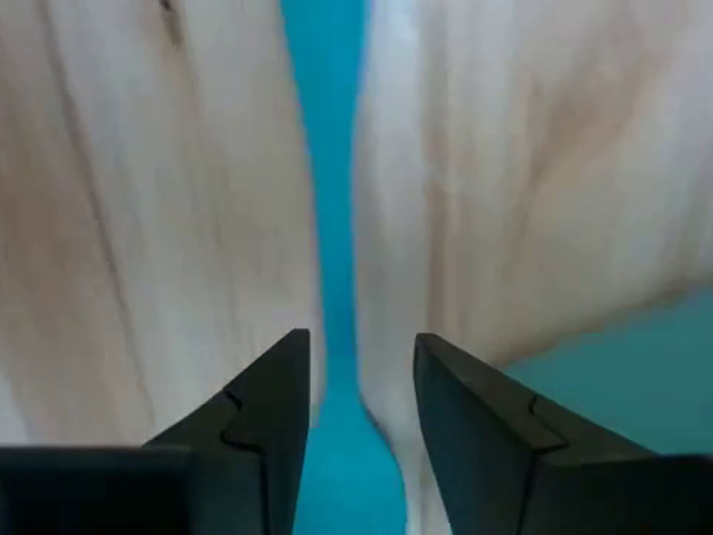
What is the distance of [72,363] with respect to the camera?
121 mm

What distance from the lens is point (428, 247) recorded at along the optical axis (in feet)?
0.411

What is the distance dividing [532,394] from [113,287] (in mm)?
97

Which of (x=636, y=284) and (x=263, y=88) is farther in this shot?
(x=636, y=284)

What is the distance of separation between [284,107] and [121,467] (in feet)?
0.292

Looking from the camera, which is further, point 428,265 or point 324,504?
point 324,504

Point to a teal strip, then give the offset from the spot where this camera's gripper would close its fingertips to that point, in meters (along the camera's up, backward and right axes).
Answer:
[323,179], offset (0.040, -0.005, -0.010)

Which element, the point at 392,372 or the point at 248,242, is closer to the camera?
the point at 248,242

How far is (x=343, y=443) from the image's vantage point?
14.3 centimetres

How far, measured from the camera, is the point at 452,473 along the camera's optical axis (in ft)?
0.277

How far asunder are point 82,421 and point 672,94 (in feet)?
0.567

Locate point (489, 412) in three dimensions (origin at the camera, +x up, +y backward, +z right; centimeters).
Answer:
(-2.1, -7.0, 1.9)

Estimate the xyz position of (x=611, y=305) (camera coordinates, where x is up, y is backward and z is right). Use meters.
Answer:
(-0.011, -0.140, 0.071)

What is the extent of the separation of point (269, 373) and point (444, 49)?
3.13 inches

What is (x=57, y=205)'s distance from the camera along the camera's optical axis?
106mm

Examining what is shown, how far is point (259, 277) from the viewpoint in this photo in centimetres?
12.0

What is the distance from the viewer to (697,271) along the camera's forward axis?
141 millimetres

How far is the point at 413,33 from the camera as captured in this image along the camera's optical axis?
0.348 feet
